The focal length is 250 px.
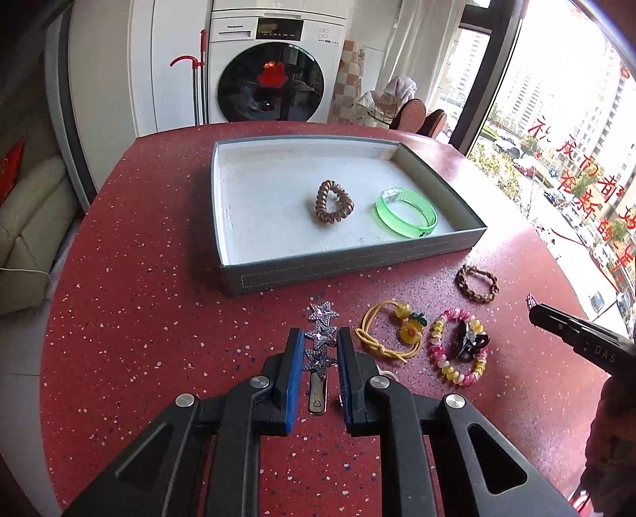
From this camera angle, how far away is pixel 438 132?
83.4 centimetres

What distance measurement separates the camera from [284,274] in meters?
0.178

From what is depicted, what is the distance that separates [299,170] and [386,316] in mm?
212

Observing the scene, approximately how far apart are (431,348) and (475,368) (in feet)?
0.158

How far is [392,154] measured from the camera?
36.5cm

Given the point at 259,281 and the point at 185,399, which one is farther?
the point at 259,281

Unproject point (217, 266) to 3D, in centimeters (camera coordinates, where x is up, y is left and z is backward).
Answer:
(0.5, 8.7, -19.4)

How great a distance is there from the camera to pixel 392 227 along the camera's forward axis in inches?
10.01

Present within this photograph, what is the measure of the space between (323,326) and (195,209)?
195mm

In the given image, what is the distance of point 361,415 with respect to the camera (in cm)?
6.5

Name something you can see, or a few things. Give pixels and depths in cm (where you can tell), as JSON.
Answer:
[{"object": "gray tray", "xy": [350, 261], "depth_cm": 19.3}, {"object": "beaded coil tie", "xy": [457, 345]}, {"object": "yellow cord tie", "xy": [390, 332]}, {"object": "star hair clip", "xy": [318, 337], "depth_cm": 12.2}]

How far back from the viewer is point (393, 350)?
0.571 ft

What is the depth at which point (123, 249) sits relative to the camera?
0.613ft

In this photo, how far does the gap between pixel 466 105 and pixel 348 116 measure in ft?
2.114

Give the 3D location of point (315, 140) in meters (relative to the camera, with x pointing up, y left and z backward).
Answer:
(0.185, 0.007, -0.309)

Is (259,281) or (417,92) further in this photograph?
(417,92)

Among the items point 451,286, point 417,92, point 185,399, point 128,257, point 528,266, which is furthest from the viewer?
point 417,92

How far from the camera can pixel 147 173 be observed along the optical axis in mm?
265
